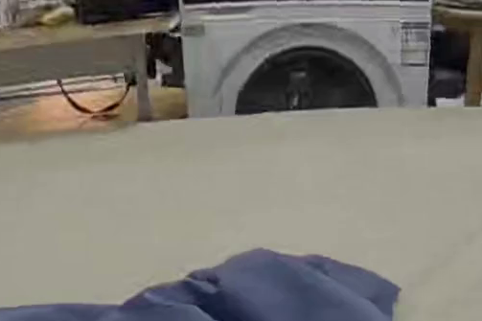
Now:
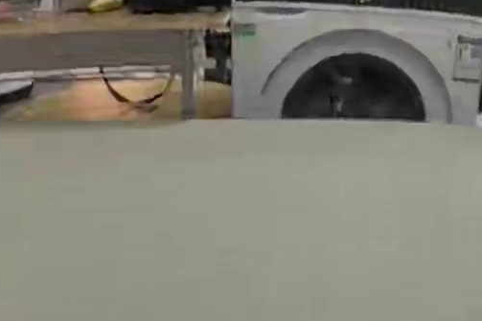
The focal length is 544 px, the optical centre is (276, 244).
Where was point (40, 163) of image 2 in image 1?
[2, 175]
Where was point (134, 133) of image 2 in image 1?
[90, 142]
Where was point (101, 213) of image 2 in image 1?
[61, 216]
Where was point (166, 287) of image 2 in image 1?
[123, 278]
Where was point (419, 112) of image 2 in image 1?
[371, 99]
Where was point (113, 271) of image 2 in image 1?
[74, 267]
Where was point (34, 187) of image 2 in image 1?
out of view
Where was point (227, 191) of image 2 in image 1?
[180, 186]
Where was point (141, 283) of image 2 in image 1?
[100, 275]
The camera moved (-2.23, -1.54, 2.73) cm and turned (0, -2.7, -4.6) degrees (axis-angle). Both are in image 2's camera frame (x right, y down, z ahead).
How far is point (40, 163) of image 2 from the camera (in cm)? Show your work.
Same point in image 1: (2, 175)
Lens distortion: too large to triangulate
Depth by eye ≈ 70.9 cm
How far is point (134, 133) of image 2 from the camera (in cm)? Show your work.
Same point in image 1: (90, 142)
Lens distortion: too large to triangulate
Depth by eye ≈ 85.5 cm
